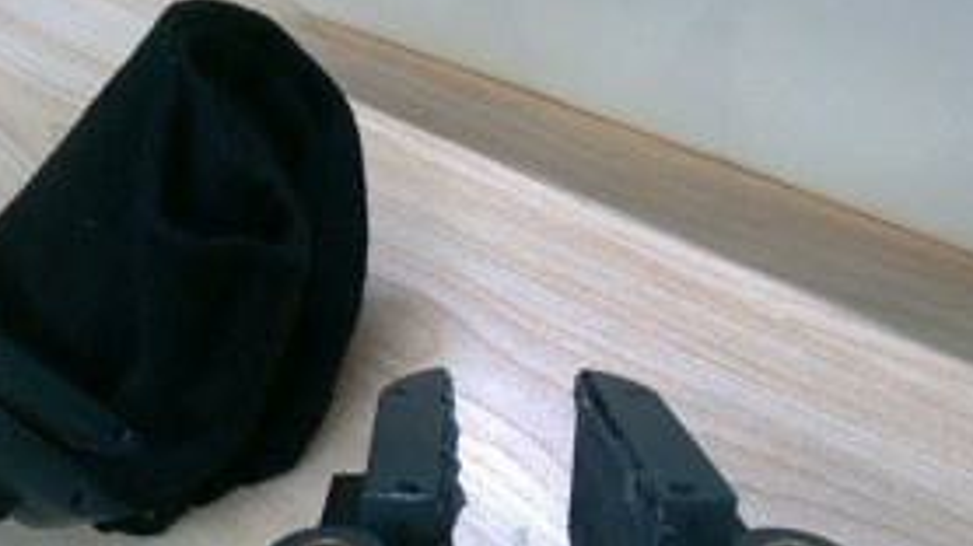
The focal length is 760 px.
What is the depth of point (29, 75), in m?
0.28
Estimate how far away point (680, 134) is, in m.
0.18
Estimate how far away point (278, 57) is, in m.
0.14
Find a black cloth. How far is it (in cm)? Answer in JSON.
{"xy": [166, 264], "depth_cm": 13.1}
